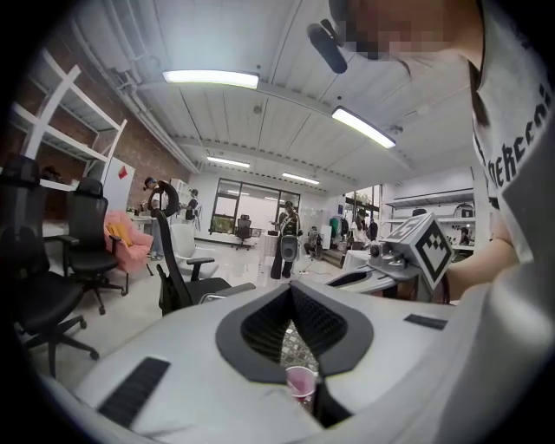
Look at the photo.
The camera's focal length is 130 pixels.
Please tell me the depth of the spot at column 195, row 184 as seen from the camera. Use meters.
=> Somewhere near 3.803 m.
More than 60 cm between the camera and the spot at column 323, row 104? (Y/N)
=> Y
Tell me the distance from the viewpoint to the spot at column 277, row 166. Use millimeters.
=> Estimated at 3660 mm.
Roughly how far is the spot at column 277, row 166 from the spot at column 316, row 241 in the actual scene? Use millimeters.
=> Around 2769 mm, point to point.
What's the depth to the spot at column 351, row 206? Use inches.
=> The depth is 200.2 in.
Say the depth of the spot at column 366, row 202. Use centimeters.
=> That's 536.3 cm.
